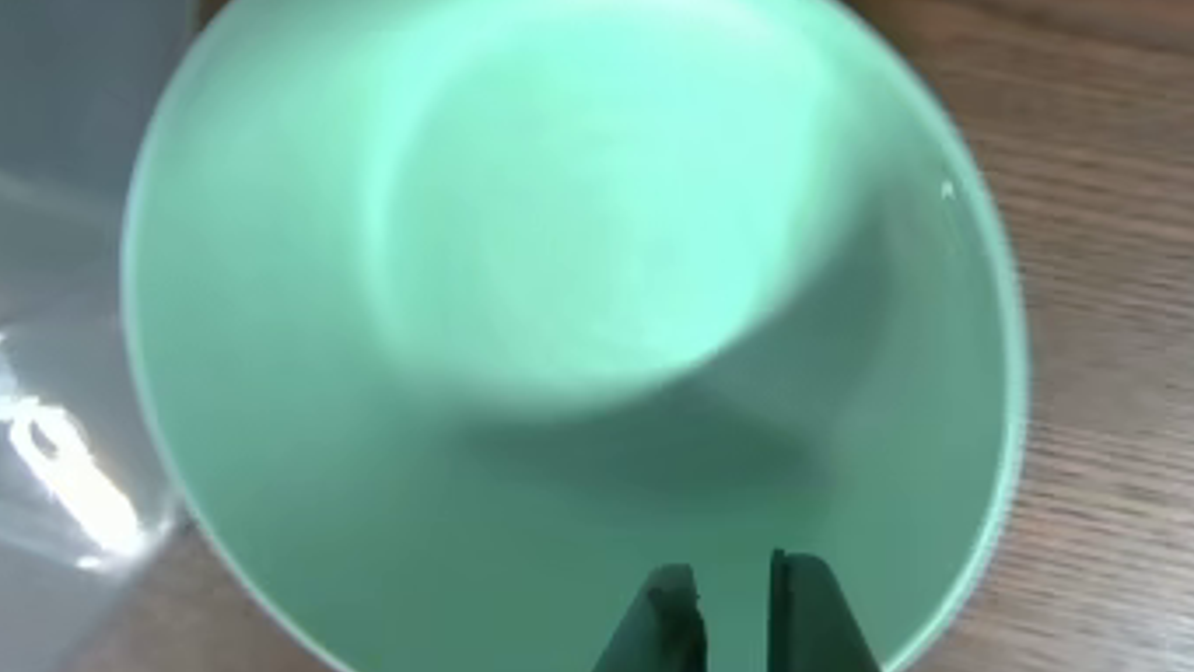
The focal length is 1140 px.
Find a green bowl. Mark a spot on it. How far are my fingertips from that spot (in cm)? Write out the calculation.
Where the fingertips would meet: at (705, 626), depth ≈ 9.5 cm
Green bowl: at (572, 299), depth ≈ 19.3 cm
Forward = object depth − fingertip depth = 19.3 − 9.5 = 9.8 cm
Right of the fingertips ≈ -2.3 cm
Down from the fingertips ≈ -2.0 cm
Straight-line distance = √(forward² + right² + down²) = √(9.8² + (-2.3)² + (-2.0)²) = 10.3 cm
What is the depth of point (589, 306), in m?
0.193
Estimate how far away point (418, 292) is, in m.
0.198
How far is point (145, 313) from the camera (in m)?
0.159
